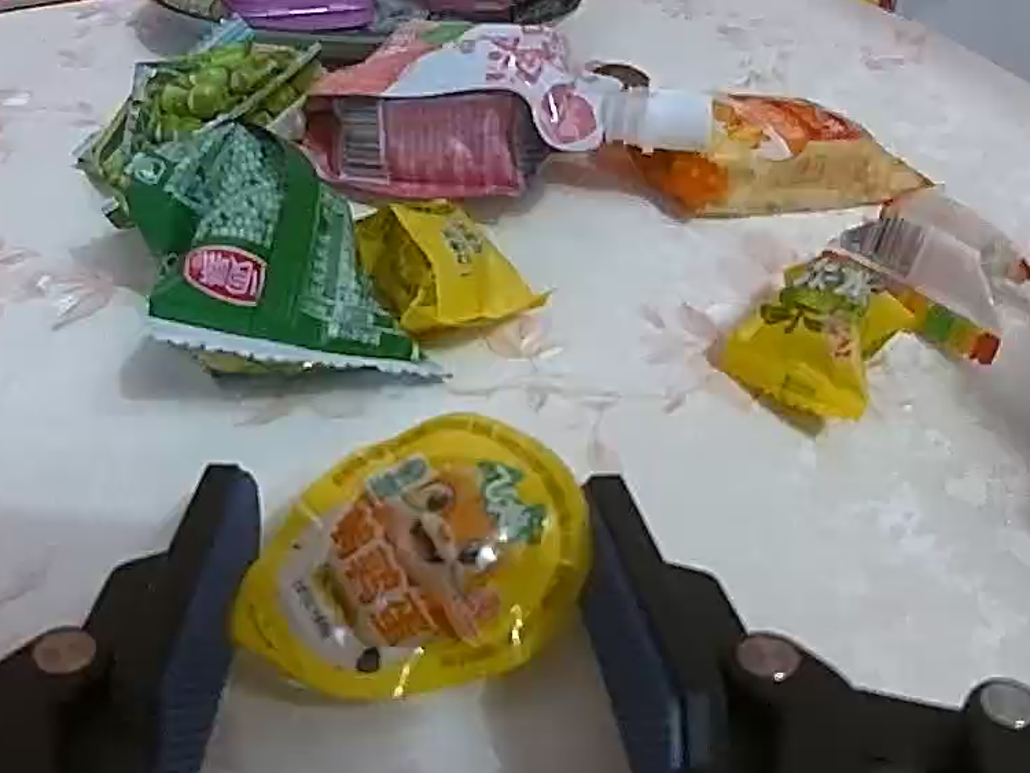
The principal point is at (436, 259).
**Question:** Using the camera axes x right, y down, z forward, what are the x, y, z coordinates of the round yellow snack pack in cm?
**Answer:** [0.1, 3.6, 10.4]

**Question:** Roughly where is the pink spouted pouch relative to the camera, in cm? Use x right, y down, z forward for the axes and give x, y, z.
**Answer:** [0.8, -3.5, 19.2]

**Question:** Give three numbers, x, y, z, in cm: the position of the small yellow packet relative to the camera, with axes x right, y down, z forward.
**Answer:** [0.7, -0.1, 16.2]

